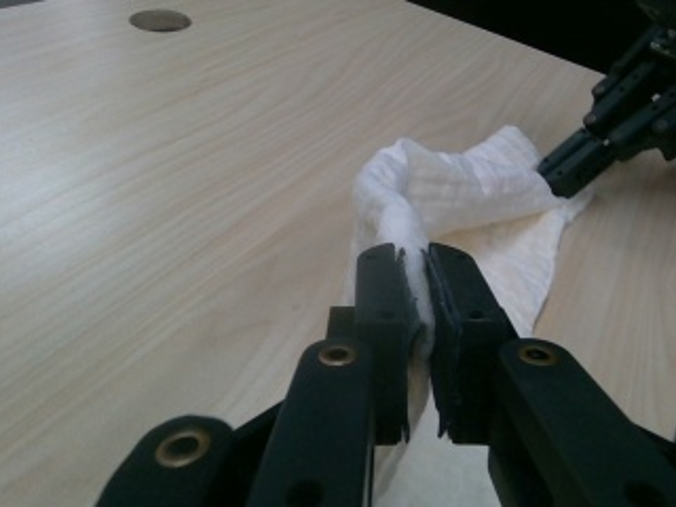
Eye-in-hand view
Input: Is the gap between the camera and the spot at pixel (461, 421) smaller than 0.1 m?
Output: Yes.
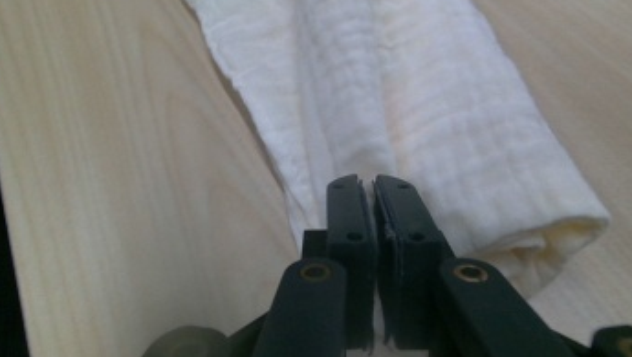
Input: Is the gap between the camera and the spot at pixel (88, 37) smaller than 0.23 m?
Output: Yes.
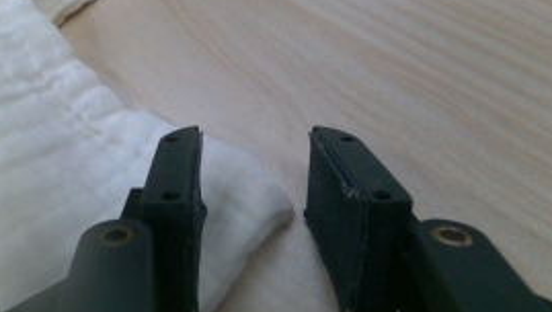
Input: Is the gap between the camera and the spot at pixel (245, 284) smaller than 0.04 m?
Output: No.
